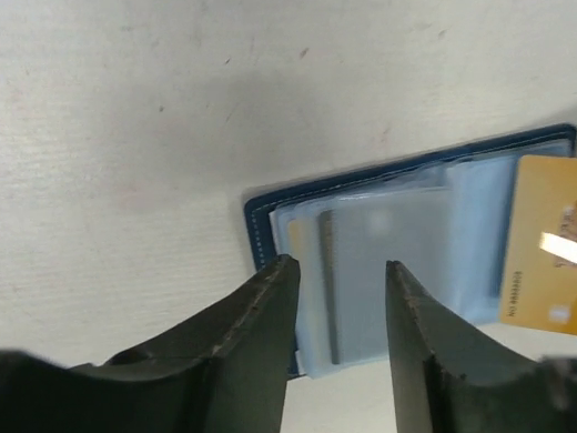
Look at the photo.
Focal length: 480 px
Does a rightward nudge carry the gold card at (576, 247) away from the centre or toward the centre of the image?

away from the centre

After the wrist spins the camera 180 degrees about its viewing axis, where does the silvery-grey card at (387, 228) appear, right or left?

left

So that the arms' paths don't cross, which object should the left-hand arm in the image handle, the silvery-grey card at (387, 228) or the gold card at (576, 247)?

the silvery-grey card

